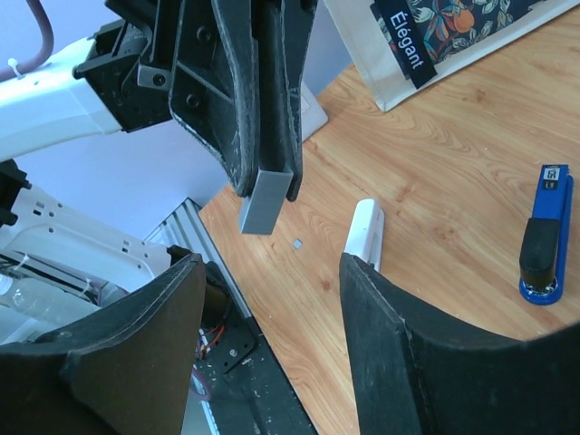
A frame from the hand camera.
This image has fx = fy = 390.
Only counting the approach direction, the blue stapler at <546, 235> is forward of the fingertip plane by 0.139 meters.
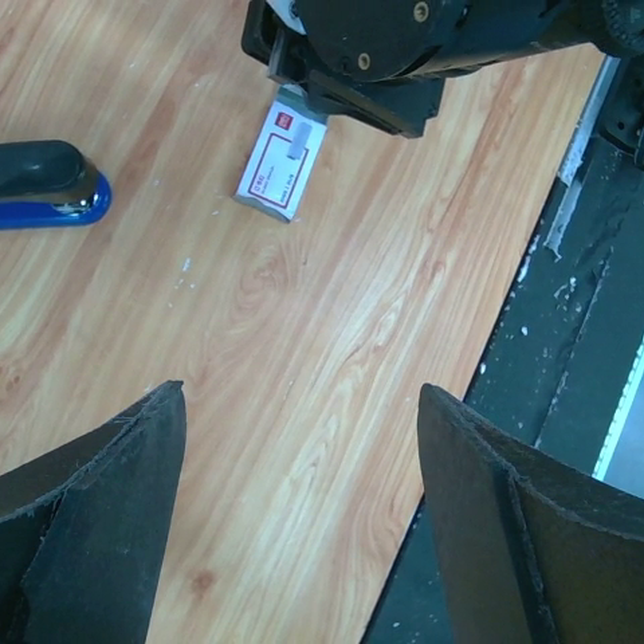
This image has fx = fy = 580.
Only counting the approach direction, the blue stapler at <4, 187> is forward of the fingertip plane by 0.152 meters.
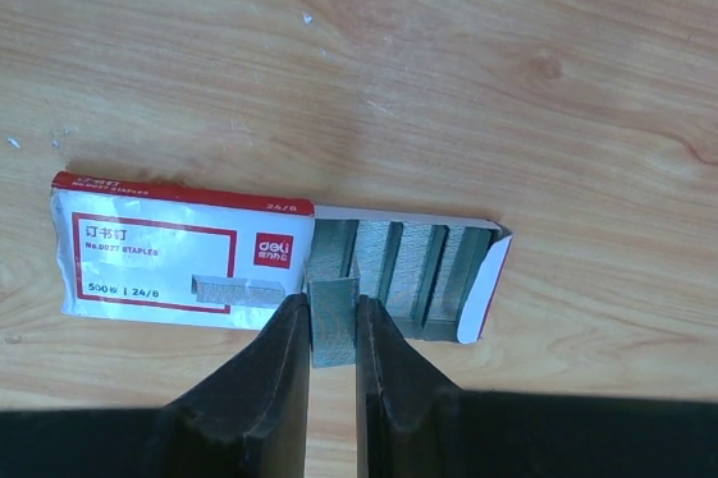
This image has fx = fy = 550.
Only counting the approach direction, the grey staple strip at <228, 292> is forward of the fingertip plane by 0.007 meters.
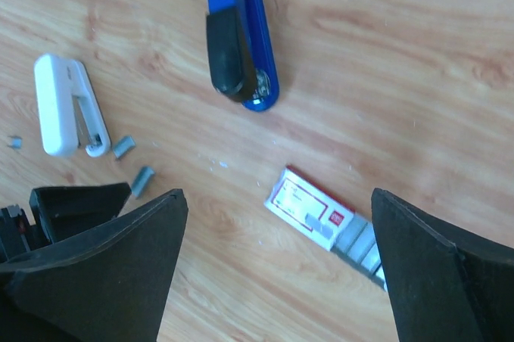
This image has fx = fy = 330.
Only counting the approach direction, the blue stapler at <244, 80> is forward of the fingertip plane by 0.105 meters.
